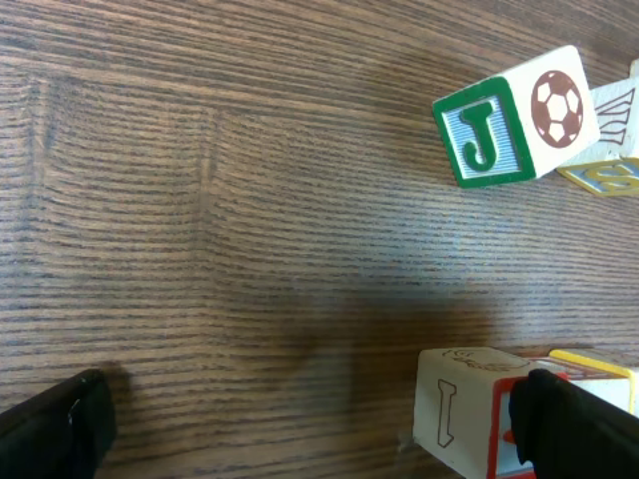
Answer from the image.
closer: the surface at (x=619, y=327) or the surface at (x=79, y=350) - The surface at (x=79, y=350)
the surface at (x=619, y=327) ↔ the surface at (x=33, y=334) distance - 21 cm
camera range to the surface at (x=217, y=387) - 11 cm
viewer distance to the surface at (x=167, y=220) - 10 cm
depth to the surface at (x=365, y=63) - 13 cm
